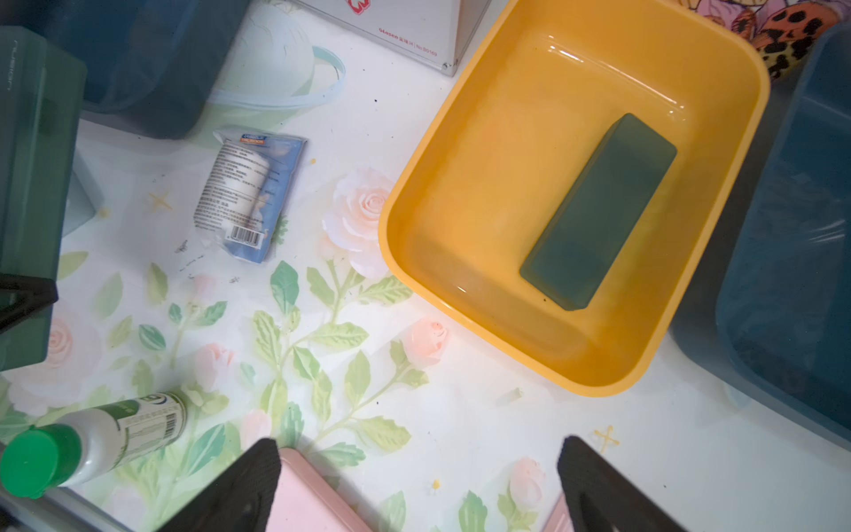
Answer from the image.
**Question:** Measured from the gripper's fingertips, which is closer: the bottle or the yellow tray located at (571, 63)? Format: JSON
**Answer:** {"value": "bottle"}

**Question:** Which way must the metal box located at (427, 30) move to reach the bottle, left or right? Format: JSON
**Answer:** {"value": "left"}

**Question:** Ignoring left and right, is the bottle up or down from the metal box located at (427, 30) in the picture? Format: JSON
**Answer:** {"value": "down"}

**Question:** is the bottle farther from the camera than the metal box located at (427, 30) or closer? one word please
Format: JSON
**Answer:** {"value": "closer"}

